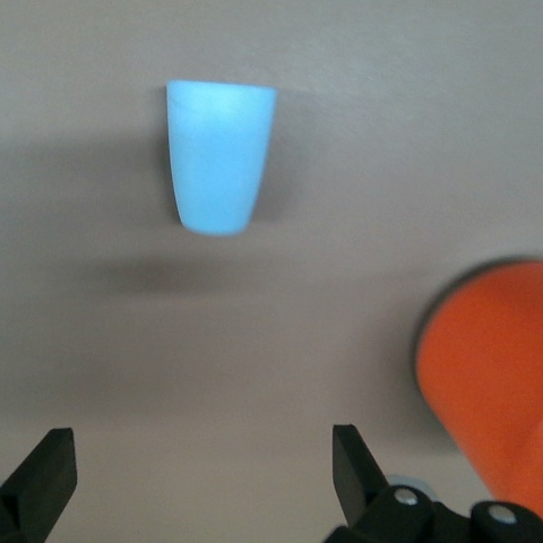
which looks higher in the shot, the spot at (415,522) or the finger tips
the finger tips

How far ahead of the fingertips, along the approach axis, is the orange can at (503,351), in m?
0.139

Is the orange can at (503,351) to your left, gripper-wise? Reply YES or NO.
NO

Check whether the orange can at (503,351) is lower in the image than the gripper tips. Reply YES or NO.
NO

